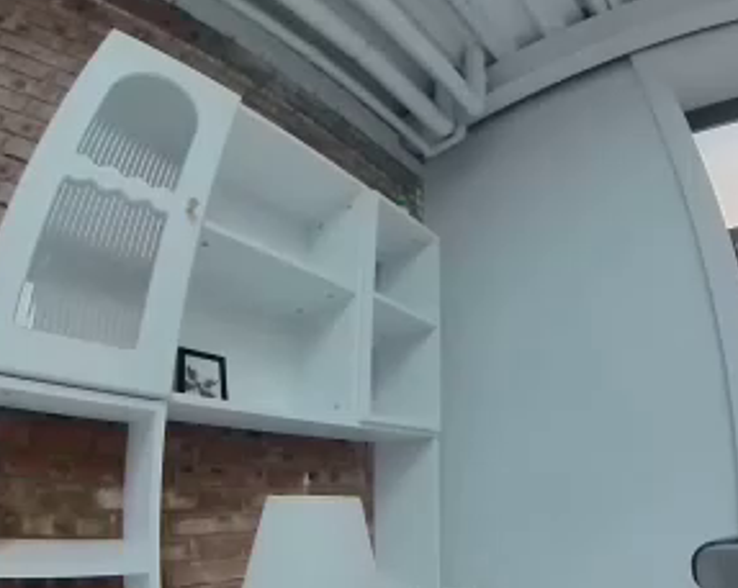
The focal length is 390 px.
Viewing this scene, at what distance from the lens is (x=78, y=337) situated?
0.498 metres

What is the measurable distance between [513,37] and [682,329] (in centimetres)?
145.5

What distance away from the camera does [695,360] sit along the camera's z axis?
2.684 ft

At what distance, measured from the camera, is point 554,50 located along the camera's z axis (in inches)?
57.93

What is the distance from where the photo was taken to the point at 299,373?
3.291ft

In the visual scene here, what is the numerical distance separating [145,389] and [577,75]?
188.6 cm

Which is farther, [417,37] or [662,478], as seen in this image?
[417,37]

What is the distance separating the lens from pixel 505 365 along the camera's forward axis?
1228 mm

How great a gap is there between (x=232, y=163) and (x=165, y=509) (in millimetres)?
825

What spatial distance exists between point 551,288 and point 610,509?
72.7cm

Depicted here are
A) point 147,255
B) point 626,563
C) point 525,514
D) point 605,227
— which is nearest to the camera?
point 147,255

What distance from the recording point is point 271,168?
3.308 feet

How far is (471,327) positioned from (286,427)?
0.808m

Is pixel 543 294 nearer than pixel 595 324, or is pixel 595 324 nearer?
pixel 595 324

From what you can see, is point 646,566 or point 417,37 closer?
point 646,566

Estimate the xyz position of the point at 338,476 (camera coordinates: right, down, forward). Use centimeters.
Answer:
(-10.4, 53.6, 107.4)

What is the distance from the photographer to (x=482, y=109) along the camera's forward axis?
150.1 cm

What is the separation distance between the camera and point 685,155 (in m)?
1.047

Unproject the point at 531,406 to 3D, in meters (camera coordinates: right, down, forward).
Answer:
(0.505, 0.342, 1.105)

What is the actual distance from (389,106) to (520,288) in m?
0.933

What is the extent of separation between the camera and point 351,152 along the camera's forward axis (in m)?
1.609

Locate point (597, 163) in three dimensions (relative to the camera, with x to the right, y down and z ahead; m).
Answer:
(0.796, -0.511, 1.274)

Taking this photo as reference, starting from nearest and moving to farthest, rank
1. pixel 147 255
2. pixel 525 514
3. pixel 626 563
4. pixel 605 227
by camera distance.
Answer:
1. pixel 147 255
2. pixel 626 563
3. pixel 525 514
4. pixel 605 227
